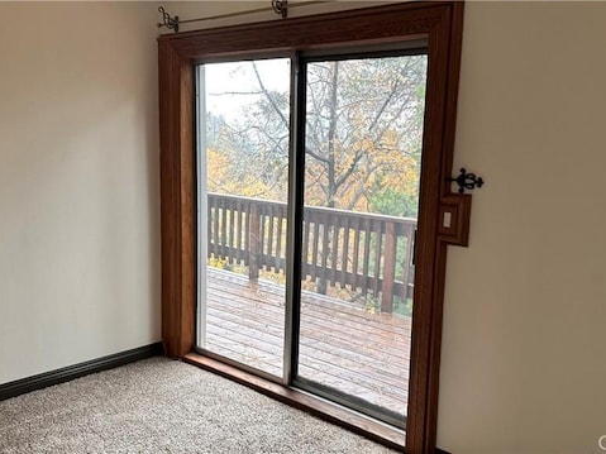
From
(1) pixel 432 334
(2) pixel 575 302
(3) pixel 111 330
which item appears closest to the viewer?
(2) pixel 575 302

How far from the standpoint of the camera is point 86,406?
2681mm

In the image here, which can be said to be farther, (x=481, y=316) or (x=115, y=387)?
(x=115, y=387)

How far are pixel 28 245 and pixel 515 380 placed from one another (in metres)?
2.35

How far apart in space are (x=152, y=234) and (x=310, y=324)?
113 centimetres

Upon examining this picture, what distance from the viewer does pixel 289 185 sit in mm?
2715

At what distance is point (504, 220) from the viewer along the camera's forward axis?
191cm

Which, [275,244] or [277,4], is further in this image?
[275,244]

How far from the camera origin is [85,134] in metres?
2.84

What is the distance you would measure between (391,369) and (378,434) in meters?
0.33

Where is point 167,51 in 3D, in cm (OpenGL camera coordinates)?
(-75, 98, -300)

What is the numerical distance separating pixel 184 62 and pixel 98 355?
1727mm

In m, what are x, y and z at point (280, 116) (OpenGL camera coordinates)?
(-0.12, 0.57, -2.75)

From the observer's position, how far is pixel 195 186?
3181 mm

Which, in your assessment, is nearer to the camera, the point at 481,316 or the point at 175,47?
the point at 481,316

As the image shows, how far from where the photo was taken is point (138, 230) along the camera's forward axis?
3.16 meters

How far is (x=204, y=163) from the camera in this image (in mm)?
3171

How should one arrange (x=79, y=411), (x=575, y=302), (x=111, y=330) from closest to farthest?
(x=575, y=302)
(x=79, y=411)
(x=111, y=330)

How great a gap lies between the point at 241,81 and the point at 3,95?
113 cm

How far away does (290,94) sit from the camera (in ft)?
8.69

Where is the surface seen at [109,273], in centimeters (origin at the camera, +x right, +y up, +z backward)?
(-109, -27, -307)

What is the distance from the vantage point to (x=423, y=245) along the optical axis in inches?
83.0

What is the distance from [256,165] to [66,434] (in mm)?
1575
